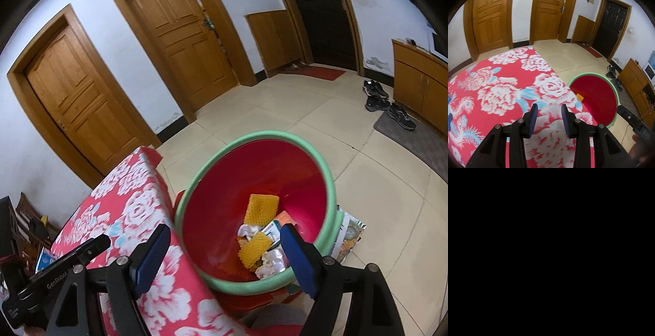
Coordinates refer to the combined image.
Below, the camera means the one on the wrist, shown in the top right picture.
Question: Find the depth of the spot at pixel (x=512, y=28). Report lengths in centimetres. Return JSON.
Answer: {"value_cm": 105.4}

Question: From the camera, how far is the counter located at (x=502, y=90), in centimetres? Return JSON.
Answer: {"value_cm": 18.4}

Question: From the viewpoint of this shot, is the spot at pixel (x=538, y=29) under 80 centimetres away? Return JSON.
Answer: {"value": false}

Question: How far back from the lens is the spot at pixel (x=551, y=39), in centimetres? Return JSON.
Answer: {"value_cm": 191.5}

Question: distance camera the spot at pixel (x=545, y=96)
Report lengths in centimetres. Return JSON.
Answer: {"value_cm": 19.3}

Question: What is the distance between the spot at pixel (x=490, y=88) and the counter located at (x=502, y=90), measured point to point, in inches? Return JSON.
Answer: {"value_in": 1.8}

